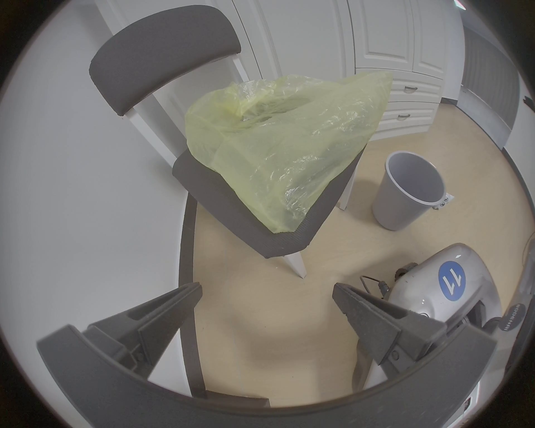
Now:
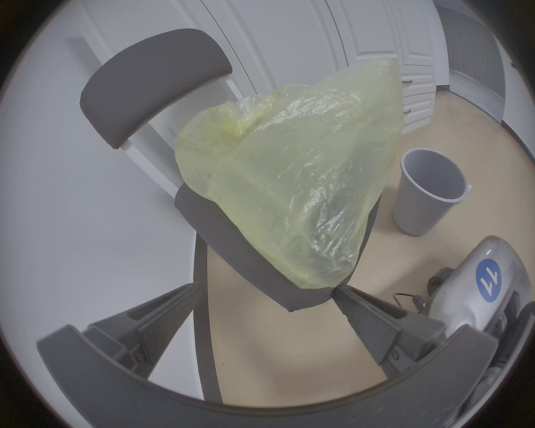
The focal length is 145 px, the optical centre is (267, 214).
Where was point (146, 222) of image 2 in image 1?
[139, 189]
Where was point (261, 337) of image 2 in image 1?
[240, 304]
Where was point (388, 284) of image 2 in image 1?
[358, 268]
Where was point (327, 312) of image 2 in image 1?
[302, 286]
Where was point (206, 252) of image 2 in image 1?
[195, 221]
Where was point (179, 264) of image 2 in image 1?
[168, 232]
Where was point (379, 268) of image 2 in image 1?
[352, 253]
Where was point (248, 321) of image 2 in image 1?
[229, 289]
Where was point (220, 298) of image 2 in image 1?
[205, 267]
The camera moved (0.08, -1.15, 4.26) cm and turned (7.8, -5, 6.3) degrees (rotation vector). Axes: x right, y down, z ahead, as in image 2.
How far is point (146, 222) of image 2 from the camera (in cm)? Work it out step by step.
In image 1: (139, 189)
Lens distortion: too large to triangulate
Depth ≈ 48.1 cm
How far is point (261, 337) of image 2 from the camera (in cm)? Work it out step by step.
In image 1: (240, 304)
Lens distortion: too large to triangulate
Depth ≈ 43.6 cm
